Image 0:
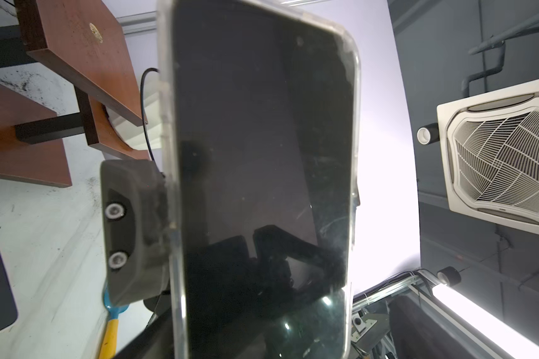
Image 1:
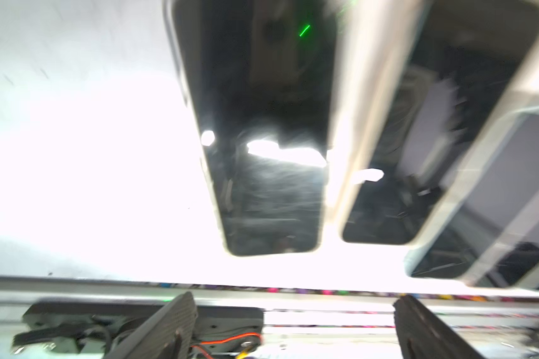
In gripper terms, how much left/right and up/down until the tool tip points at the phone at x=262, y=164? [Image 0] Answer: Left: 0.5 inches; up: 2.4 inches
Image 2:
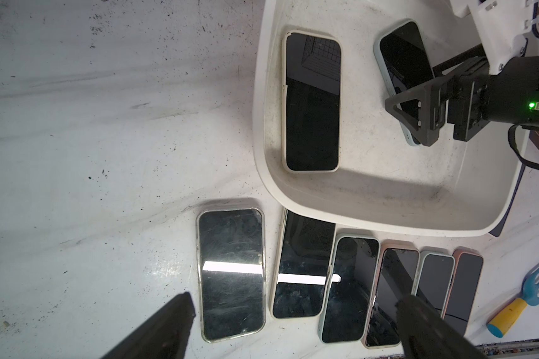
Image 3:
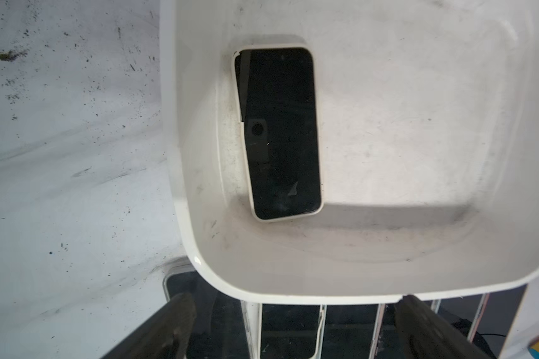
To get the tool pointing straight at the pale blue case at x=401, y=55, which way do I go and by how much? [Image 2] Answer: Right: 5.6 inches; up: 4.2 inches
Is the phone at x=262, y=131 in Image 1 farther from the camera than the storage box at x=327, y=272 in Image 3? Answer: No
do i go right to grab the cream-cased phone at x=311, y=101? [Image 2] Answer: Yes
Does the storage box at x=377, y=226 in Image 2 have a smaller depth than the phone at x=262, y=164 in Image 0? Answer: No
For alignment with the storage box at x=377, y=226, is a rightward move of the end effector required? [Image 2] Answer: Yes
